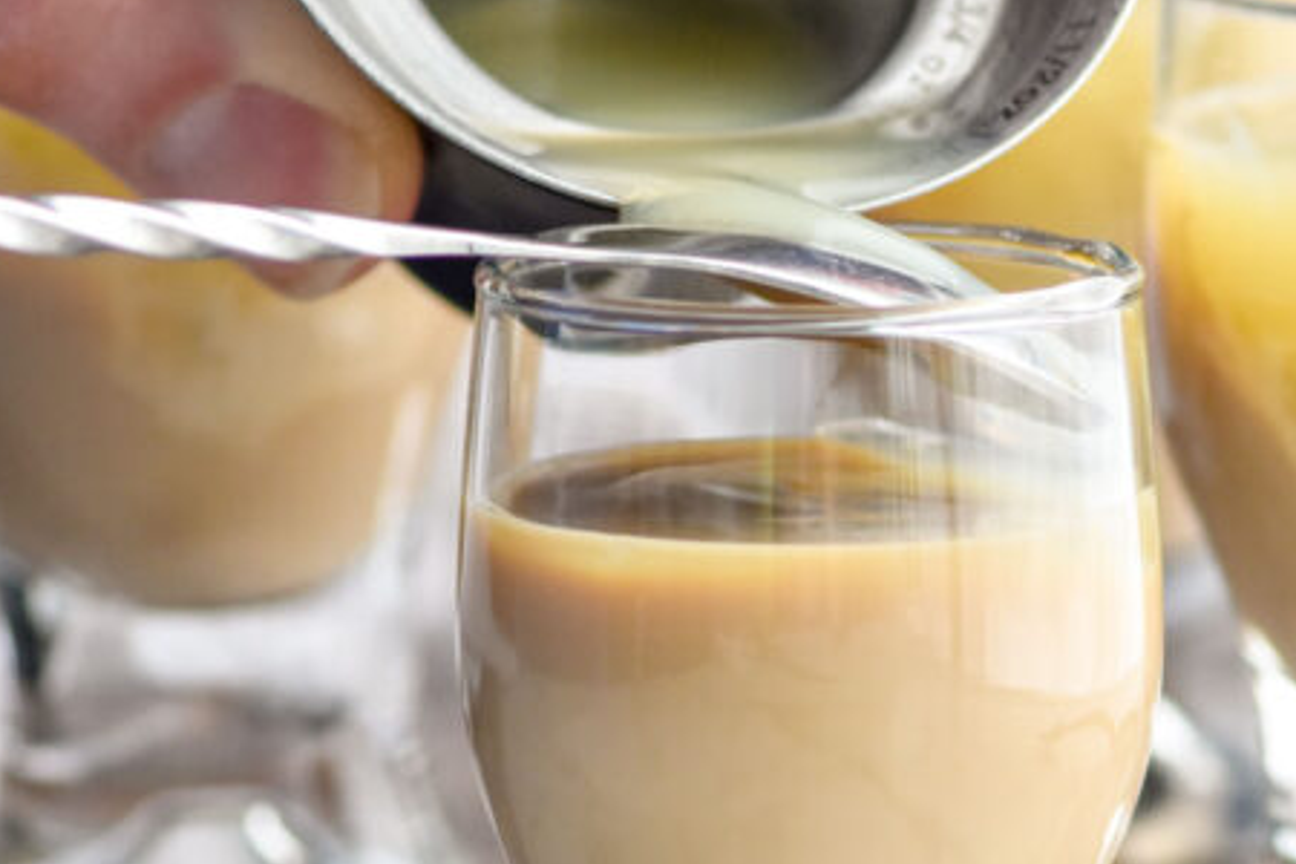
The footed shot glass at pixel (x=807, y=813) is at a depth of 37.6 centimeters.
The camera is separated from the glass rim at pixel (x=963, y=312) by 37.2 centimeters.
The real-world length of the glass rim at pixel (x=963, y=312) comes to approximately 4.5 centimeters.
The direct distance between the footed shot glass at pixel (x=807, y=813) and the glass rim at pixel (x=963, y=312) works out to 3.5 centimeters.
